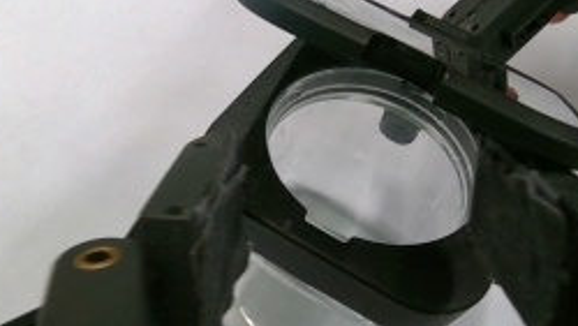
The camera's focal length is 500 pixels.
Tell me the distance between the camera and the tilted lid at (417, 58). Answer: 0.104m.
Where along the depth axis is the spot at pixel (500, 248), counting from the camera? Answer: 0.091m.
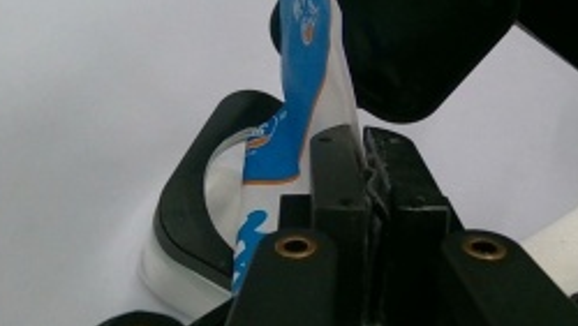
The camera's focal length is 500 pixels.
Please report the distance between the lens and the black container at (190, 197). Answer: 0.172m.
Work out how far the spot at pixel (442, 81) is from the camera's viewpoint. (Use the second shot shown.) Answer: 0.185m.
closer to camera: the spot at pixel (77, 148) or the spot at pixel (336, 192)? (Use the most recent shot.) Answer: The spot at pixel (336, 192).
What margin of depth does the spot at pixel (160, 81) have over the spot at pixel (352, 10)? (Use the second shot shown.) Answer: 0.101m.
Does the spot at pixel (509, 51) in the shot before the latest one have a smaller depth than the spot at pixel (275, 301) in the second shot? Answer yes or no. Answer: No.
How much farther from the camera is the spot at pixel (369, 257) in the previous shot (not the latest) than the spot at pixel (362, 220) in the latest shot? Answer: 0.026m.
